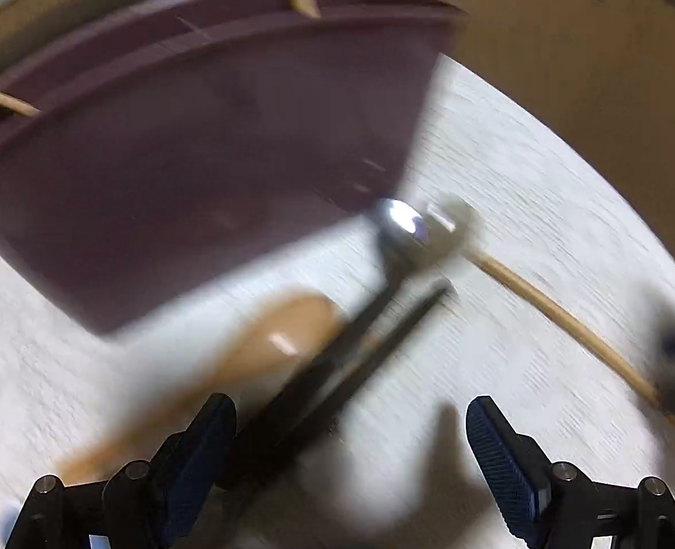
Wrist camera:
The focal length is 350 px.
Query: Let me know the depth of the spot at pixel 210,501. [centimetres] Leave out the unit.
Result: 10.2
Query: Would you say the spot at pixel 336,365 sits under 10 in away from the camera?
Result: Yes.
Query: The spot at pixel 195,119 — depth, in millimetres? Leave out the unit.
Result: 87
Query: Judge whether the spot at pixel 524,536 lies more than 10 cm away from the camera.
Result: No.
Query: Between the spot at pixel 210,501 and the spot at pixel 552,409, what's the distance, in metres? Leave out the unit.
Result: 0.148
